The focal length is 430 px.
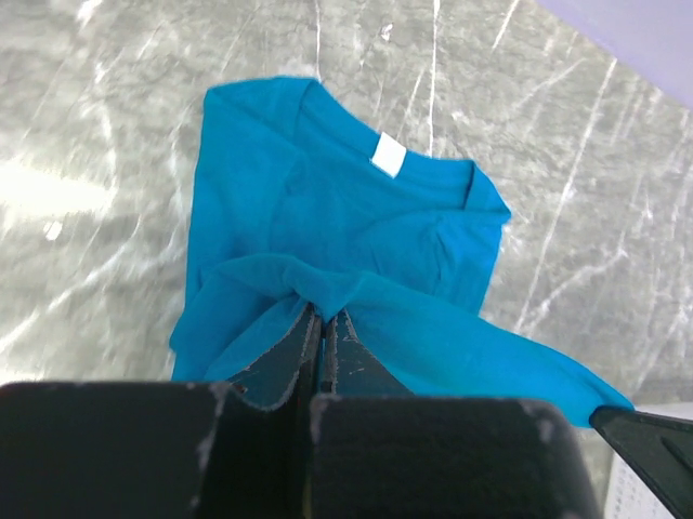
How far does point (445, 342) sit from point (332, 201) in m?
0.137

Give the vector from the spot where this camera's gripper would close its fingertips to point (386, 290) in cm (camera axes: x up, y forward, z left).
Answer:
(0.7, 1.3, -2.2)

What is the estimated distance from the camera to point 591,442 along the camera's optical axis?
0.481 meters

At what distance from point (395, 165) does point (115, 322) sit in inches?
8.44

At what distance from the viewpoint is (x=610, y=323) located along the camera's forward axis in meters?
0.478

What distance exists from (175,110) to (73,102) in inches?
2.02

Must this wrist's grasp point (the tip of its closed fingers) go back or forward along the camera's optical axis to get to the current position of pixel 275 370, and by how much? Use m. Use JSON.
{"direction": "back", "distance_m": 0.062}

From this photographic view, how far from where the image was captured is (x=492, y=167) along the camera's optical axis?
14.50 inches

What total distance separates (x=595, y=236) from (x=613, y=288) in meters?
0.072

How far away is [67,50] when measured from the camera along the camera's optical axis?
0.219 meters

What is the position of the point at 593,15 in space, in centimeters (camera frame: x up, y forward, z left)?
(23.0, 39.1, -23.2)

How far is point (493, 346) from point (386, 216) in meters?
0.133

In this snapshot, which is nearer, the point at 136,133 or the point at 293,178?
the point at 136,133

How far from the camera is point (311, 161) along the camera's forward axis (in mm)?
284

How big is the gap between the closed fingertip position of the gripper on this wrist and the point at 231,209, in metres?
0.136

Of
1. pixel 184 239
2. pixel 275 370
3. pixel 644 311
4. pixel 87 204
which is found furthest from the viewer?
pixel 644 311

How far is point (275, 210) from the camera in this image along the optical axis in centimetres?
27.3

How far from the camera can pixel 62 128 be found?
0.724ft

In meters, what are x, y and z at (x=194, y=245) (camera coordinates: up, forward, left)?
(0.010, 0.254, 0.090)

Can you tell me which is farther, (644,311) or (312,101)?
(644,311)

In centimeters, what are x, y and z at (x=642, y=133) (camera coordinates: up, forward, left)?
(14.6, 47.4, -33.7)

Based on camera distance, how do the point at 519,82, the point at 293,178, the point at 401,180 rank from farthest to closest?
1. the point at 519,82
2. the point at 401,180
3. the point at 293,178

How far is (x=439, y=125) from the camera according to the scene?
33.7cm

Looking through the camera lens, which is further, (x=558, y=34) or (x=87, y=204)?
(x=558, y=34)

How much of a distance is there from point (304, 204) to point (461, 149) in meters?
0.150

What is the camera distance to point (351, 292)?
0.147 meters

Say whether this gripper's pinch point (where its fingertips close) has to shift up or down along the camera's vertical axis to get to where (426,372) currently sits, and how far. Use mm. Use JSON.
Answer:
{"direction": "down", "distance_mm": 36}
